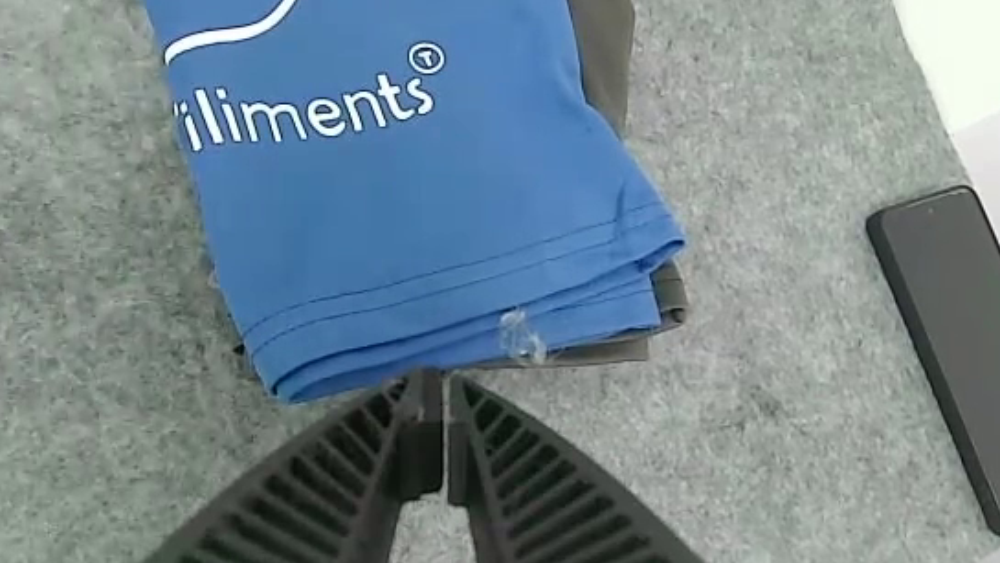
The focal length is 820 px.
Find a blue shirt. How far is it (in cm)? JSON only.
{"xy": [404, 165], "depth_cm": 27.0}
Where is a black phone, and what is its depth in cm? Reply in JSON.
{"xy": [971, 331], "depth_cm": 40.9}
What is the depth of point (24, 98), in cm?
26.1
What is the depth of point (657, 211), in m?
0.29
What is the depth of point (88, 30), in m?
0.28
